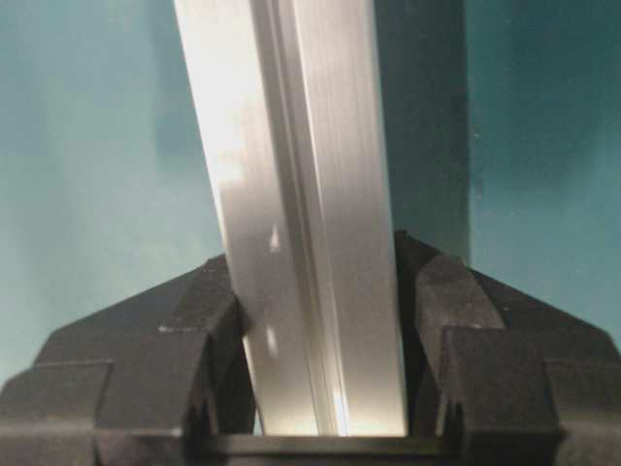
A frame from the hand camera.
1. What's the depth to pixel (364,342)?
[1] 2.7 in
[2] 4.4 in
[2]
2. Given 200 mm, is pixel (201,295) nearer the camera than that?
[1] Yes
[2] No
[1]
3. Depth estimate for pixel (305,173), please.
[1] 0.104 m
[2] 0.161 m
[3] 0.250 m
[1]
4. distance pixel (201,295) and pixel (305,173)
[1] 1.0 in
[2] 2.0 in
[1]
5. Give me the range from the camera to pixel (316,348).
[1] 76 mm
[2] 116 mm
[2]
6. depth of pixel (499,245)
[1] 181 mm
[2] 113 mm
[1]
